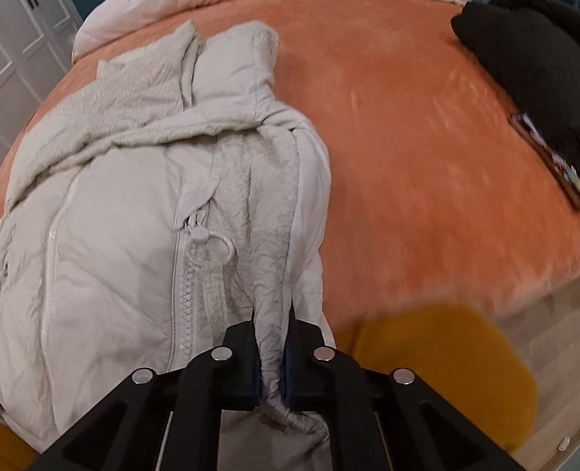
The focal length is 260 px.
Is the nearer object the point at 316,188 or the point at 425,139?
the point at 316,188

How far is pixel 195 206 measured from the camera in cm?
15.9

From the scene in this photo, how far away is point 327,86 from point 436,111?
0.445 feet

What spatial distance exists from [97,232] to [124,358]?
0.10m

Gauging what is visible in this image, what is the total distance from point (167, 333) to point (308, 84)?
0.981ft

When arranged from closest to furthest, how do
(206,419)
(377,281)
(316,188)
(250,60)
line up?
1. (206,419)
2. (316,188)
3. (377,281)
4. (250,60)

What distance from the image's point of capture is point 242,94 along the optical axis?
0.653 feet

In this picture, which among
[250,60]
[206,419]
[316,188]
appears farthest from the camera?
[250,60]

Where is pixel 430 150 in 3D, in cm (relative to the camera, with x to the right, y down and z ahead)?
(14.1, -8.5, 22.3)

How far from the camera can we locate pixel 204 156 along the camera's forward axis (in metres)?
0.18

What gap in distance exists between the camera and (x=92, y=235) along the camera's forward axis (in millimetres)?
162

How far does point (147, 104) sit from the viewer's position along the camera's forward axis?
222mm

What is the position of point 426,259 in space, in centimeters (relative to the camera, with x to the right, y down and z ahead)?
(10.4, 1.8, 17.7)

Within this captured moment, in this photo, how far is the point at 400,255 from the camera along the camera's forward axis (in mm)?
182

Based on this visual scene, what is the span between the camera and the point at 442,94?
0.872ft

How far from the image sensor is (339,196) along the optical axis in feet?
0.68

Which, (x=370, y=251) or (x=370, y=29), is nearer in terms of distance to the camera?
(x=370, y=251)

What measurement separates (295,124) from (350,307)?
136 millimetres

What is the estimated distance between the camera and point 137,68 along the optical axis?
0.777 feet

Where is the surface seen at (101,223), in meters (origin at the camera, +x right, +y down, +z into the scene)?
(-0.146, -0.010, 0.164)

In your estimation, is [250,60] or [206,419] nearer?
[206,419]

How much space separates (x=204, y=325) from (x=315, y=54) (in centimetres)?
38.5

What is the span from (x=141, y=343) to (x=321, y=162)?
16.0cm
